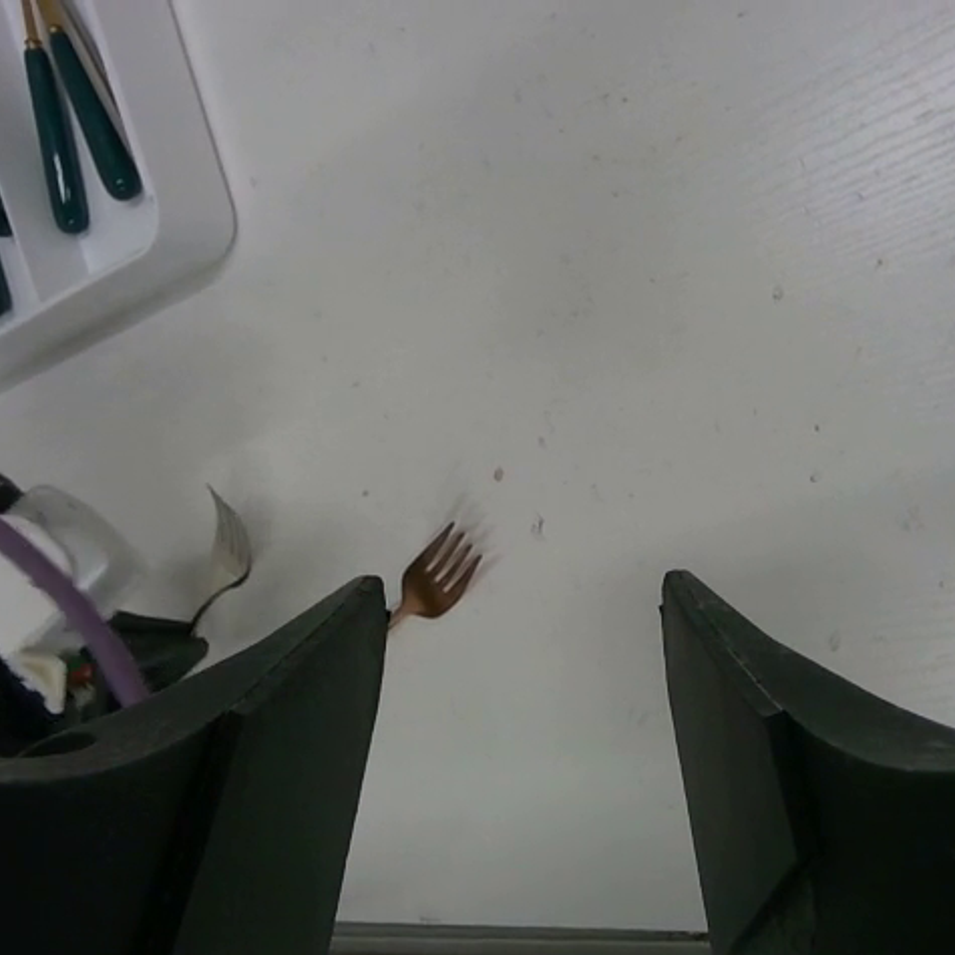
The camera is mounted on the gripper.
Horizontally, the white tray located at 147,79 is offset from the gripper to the left.
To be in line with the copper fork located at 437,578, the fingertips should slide 4 cm to the left.
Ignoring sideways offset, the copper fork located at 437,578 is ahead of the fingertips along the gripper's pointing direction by 11 cm.
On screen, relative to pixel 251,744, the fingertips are higher.
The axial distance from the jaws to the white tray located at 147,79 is 27 cm.
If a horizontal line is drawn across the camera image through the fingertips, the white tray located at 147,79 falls above it.
